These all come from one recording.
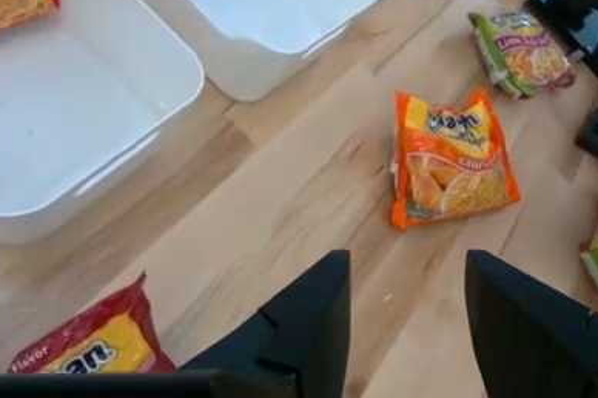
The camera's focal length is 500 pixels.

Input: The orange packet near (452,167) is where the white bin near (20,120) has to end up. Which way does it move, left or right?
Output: Right.
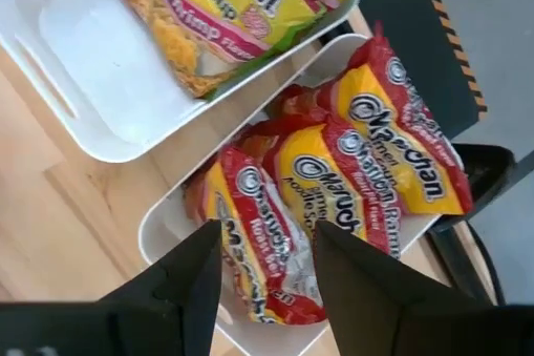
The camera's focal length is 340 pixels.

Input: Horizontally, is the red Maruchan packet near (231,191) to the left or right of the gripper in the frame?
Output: Left.
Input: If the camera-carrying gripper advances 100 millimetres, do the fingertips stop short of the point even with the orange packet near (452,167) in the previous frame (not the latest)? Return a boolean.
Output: True
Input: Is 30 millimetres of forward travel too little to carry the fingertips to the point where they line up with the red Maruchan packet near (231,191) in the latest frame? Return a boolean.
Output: True
